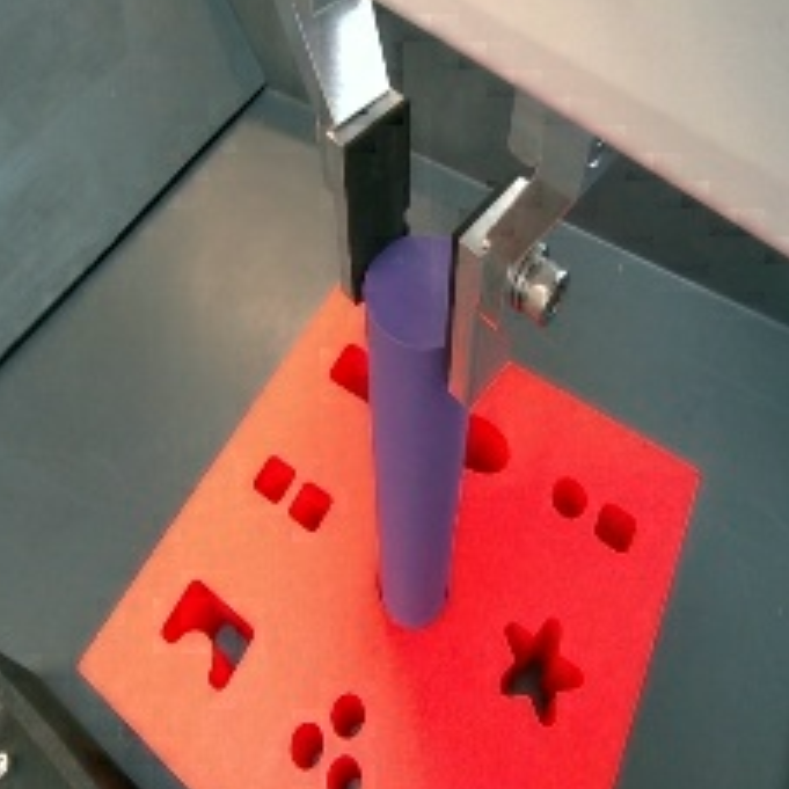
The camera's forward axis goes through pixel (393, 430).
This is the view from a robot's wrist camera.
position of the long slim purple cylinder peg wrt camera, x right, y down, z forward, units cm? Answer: [0.7, -0.2, 15.4]
